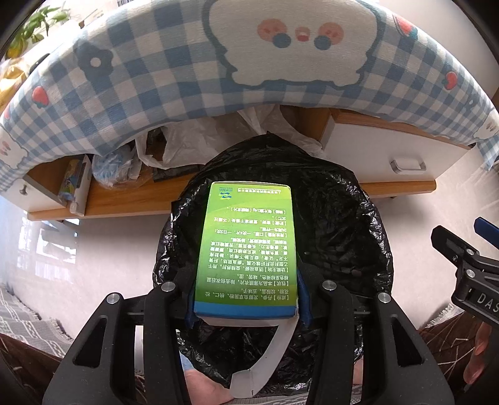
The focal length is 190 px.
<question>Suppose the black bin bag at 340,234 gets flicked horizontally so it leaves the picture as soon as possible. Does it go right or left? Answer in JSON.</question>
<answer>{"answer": "right"}</answer>
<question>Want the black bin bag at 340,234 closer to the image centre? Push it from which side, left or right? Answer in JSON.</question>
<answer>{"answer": "right"}</answer>
